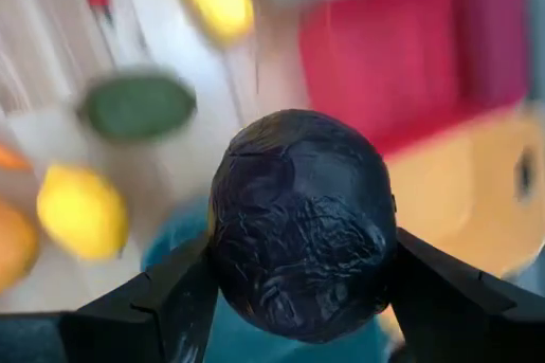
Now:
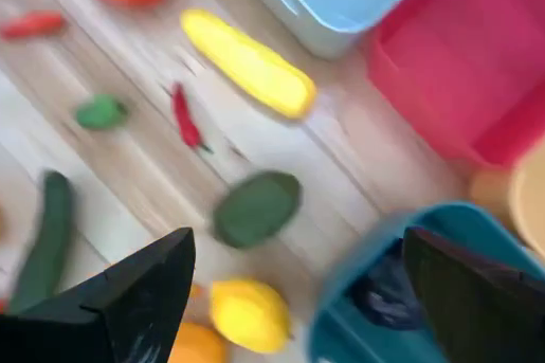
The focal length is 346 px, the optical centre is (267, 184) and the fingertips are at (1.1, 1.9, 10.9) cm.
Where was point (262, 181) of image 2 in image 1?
[157, 83]
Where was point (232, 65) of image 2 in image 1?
out of view
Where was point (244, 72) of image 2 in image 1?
out of view
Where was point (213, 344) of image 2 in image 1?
[24, 232]
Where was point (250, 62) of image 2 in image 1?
out of view
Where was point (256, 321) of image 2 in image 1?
[93, 220]
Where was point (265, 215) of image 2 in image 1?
[147, 115]
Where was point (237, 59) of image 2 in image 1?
out of view
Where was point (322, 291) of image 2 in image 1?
[167, 221]
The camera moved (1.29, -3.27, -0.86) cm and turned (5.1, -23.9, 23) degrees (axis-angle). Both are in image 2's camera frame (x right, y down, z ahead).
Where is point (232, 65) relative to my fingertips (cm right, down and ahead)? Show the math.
Same point in image 1: out of view, so can't triangulate
Estimated depth: about 25.5 cm
Right of the camera = (x - centre x) * depth / focal length = (232 - 267) * 25.5 / 346 = -2.6 cm
Down from the camera = (y - centre y) * depth / focal length = (65 - 184) * 25.5 / 346 = -8.8 cm
Offset = (right, down, depth) - fingertips = (-2.6, -8.8, 25.5) - (1.1, 1.9, 10.9) = (-3.7, -10.7, 14.6) cm
Between the fingers? no
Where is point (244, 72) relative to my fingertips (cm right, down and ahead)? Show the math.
Same point in image 1: out of view, so can't triangulate
Estimated depth: about 25.3 cm
Right of the camera = (x - centre x) * depth / focal length = (244 - 267) * 25.3 / 346 = -1.7 cm
Down from the camera = (y - centre y) * depth / focal length = (72 - 184) * 25.3 / 346 = -8.2 cm
Offset = (right, down, depth) - fingertips = (-1.7, -8.2, 25.3) - (1.1, 1.9, 10.9) = (-2.8, -10.1, 14.4) cm
Between the fingers? no
